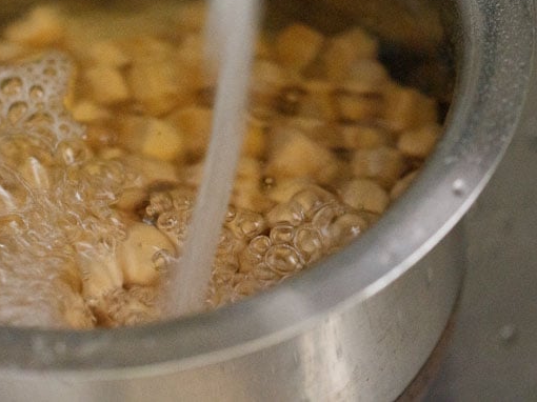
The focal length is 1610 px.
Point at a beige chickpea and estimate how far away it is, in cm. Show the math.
Location: (299, 156)
Endpoints: (267, 144), (339, 171)
Apparent size = √((339 − 267)² + (171 − 144)²) = 77 px
True size ≈ 1.3 cm
Depth = focal length × true size / apparent size = 1610 × 1.3 / 77 = 27.2 cm
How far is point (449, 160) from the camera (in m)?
0.217
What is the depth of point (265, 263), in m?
0.252
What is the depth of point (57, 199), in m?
0.268
